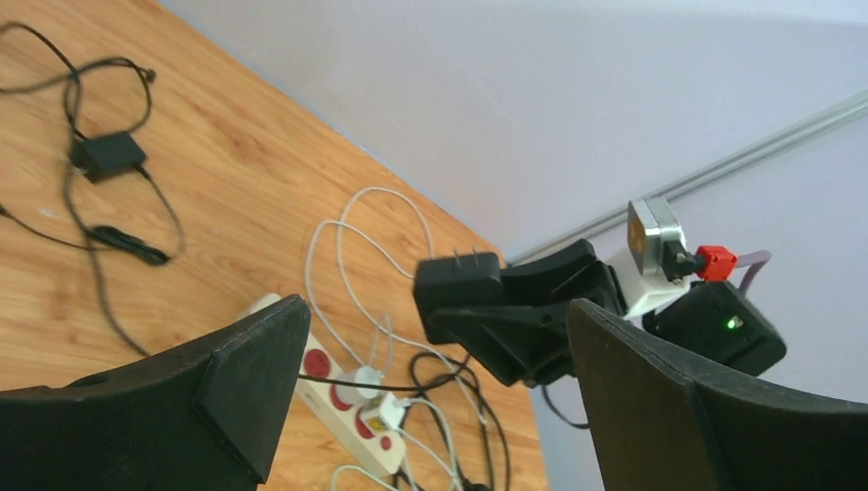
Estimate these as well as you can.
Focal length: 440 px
Putting the white power strip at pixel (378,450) into the spot the black square plug adapter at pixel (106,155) currently occupies means moving it which way in the image, right or left?
left
If someone viewed this photo upside down, would the black square plug adapter look lower than the white power strip to them?
yes
If the black square plug adapter were knocked directly away from the white power strip, would it slide toward the right or left edge of the picture?
left
Using top-left origin pixel coordinates, which of the white power strip or the black square plug adapter has the minimum vertical coordinate?
the black square plug adapter
